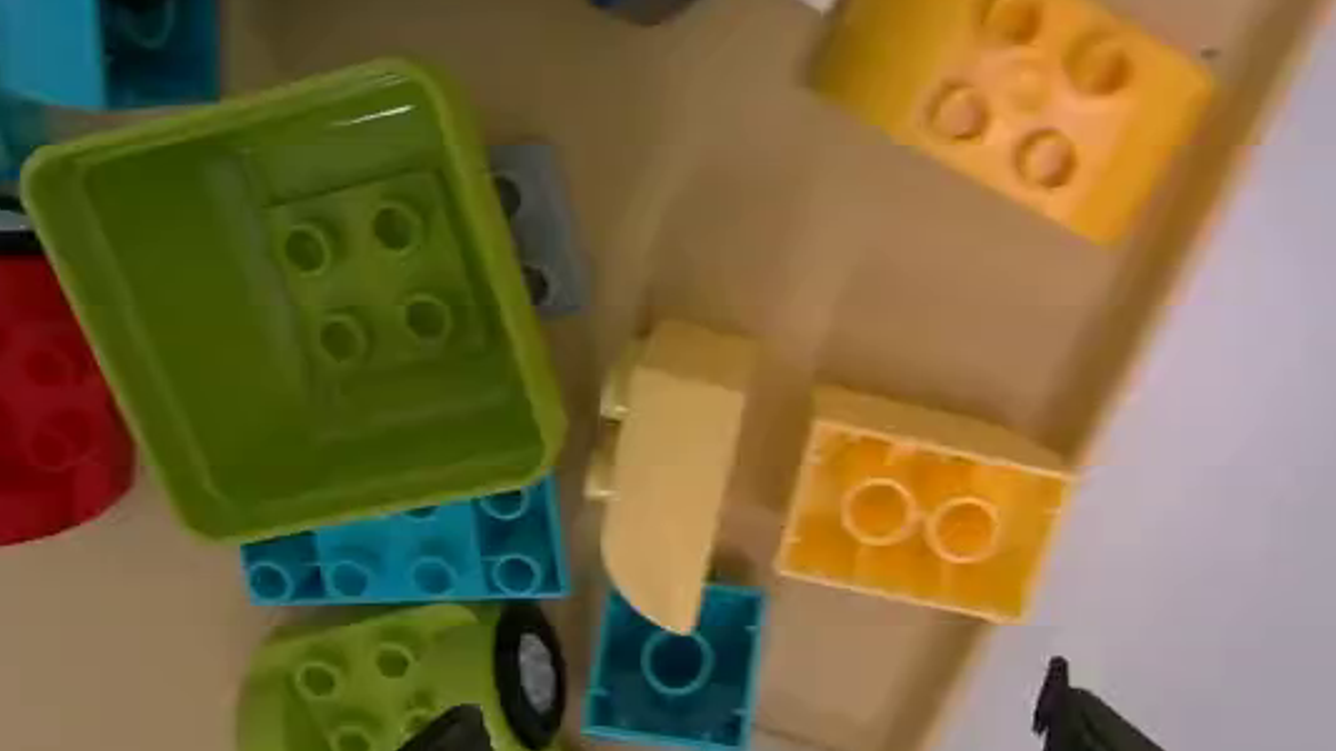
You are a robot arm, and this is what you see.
Prompt: Tell me how wide the green tub near (301, 311) is.
Response: 65 millimeters

Prompt: What's the depth to the pale slanted block near (676, 474)?
Response: 165 millimeters

